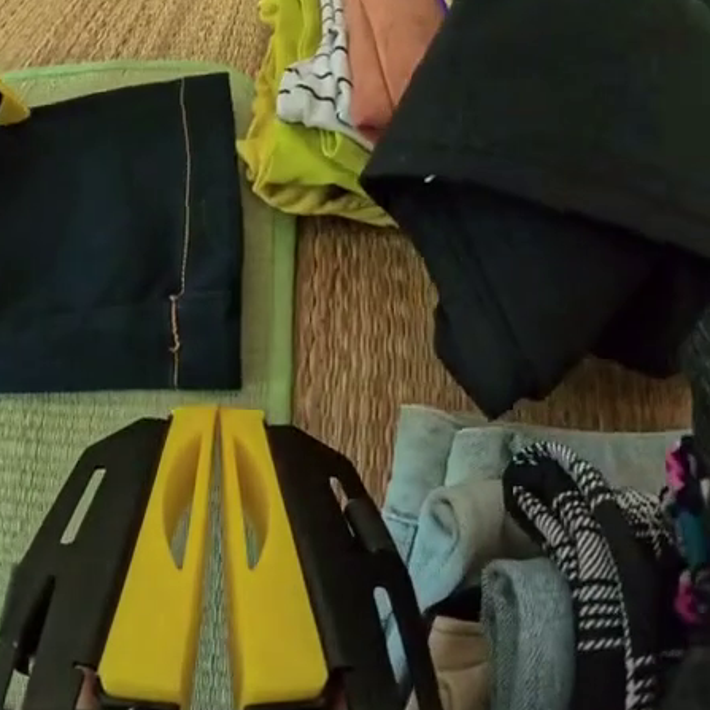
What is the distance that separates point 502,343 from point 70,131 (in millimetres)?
249

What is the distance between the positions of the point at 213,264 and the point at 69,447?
10.0 cm

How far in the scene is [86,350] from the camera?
6.20 inches

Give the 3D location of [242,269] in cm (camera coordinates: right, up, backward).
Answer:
(-4.8, 3.9, -19.1)

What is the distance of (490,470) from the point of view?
0.153 metres

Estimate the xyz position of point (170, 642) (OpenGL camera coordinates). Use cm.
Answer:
(-2.5, -4.3, -5.2)

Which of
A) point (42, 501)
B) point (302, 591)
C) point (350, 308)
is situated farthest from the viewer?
point (350, 308)

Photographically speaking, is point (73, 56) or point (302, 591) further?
point (73, 56)

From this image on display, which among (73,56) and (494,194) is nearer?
(494,194)

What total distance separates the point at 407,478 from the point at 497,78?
131 millimetres

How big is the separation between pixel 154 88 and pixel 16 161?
96mm

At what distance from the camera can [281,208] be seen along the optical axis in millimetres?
197

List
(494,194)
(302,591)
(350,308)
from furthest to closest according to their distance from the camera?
(350,308) → (494,194) → (302,591)

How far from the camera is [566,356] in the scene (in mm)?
104

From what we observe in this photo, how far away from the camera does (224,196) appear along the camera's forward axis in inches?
8.02

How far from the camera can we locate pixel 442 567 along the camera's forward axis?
12.6 centimetres

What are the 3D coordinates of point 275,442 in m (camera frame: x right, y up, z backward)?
(-0.018, -0.020, -0.100)

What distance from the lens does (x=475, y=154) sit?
0.310ft

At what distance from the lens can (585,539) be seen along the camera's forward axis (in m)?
0.076

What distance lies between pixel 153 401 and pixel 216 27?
298 millimetres

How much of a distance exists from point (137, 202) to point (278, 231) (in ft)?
0.232

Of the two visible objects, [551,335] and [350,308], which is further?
[350,308]

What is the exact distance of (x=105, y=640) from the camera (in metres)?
0.049
